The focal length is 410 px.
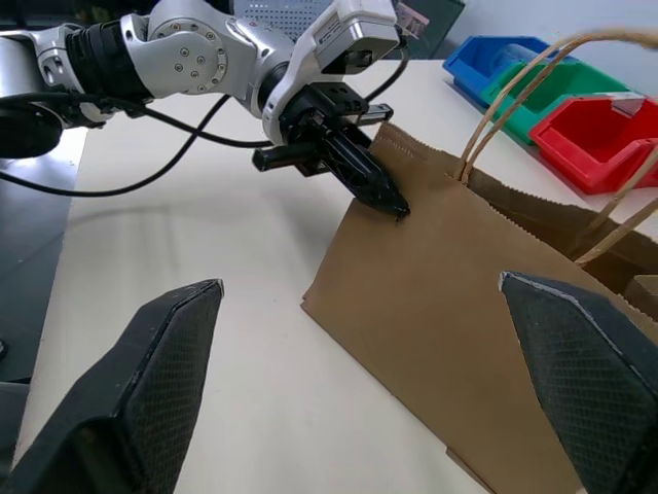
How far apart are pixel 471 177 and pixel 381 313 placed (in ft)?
0.360

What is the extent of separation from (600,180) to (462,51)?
0.391 meters

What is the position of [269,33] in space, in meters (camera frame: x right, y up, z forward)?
(-0.040, 0.160, 0.305)

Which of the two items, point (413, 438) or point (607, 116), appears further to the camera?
point (607, 116)

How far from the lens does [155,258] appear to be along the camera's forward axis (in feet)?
1.187

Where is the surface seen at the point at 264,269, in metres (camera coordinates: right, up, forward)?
(-0.053, -0.022, 0.371)

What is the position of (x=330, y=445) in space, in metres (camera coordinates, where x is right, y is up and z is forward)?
(0.005, -0.135, 0.271)

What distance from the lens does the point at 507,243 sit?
0.696ft

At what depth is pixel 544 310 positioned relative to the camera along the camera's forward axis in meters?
0.084

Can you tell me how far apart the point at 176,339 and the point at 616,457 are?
0.247 feet

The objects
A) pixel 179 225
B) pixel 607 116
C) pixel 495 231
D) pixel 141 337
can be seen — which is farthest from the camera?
pixel 607 116

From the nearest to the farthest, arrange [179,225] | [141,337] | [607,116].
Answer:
[141,337] → [179,225] → [607,116]

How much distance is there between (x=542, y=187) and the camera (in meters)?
0.568

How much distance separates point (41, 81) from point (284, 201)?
0.230 metres

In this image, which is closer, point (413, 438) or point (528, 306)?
point (528, 306)

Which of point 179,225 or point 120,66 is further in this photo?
point 179,225

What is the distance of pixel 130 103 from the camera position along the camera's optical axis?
0.974 ft

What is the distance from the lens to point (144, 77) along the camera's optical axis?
0.286 meters

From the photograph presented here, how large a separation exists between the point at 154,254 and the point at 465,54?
0.693 m

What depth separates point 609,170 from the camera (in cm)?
49.3

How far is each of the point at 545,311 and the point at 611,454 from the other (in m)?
0.028

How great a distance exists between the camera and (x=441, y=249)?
9.46 inches

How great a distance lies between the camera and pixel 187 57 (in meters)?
0.282
